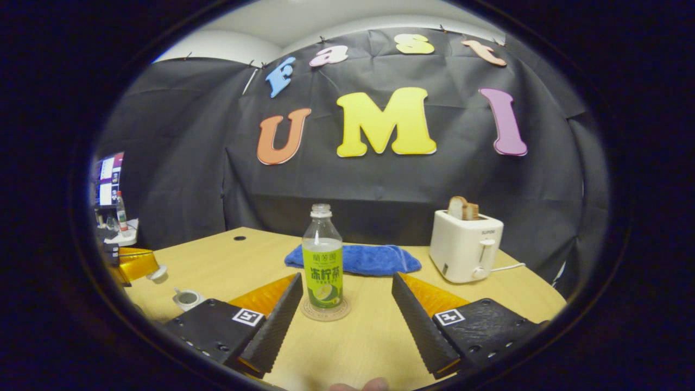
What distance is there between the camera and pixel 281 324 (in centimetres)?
7.3

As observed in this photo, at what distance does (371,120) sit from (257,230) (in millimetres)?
751

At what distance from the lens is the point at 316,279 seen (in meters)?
0.223

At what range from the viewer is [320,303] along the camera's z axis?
9.27 inches

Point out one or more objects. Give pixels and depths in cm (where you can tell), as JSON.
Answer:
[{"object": "tabletop", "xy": [369, 342]}, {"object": "clear green-labelled plastic water bottle", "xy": [322, 260]}, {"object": "blue towel", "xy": [355, 259], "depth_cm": 44.5}]

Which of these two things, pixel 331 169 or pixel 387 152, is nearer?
pixel 387 152

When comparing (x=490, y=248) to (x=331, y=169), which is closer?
(x=490, y=248)

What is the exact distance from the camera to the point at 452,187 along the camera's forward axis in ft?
1.546

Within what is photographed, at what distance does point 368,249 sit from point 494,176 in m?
0.489

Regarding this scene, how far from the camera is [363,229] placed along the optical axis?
60.1 centimetres

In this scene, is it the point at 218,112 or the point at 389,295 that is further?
the point at 218,112

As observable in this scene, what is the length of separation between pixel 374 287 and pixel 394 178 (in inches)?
14.65

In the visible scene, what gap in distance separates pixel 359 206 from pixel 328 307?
15.63 inches

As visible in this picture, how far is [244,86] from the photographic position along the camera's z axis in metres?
0.900

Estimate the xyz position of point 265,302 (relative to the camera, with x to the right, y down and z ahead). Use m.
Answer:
(-0.054, 0.075, 0.084)

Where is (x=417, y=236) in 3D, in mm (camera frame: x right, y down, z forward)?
(233, 142, 548)

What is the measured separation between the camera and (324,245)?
0.718 ft

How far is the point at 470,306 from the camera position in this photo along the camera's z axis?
6.0 cm
